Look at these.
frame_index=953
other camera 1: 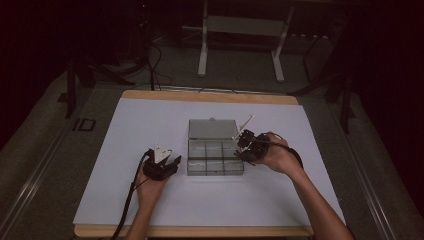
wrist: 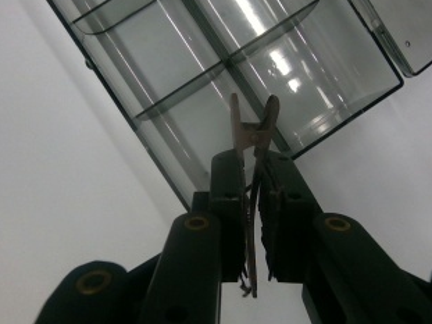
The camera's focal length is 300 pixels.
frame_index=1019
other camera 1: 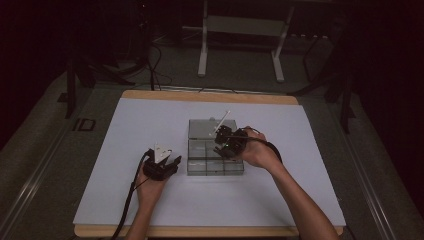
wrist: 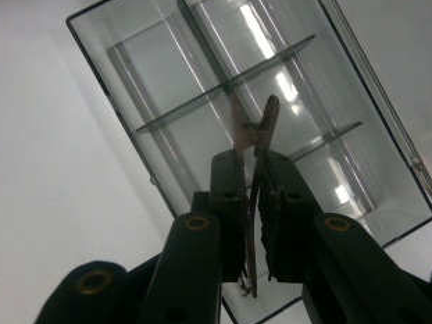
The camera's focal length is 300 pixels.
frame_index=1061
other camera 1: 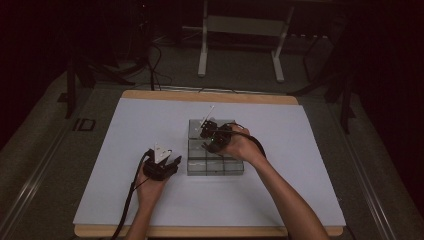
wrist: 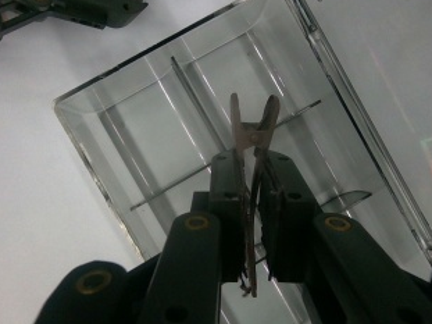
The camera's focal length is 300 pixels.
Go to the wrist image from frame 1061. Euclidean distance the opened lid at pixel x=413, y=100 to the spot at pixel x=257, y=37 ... 10.9 cm
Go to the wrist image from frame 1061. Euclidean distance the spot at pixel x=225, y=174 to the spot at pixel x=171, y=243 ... 3.1 cm
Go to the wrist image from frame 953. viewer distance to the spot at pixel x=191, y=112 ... 18.5 cm
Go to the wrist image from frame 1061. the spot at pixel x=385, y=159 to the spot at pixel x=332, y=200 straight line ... 5.0 cm
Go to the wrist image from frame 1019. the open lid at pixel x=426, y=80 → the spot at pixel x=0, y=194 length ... 29.3 cm
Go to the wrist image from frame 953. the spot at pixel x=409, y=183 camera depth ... 19.5 cm
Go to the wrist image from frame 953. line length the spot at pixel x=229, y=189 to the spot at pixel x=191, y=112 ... 11.2 cm
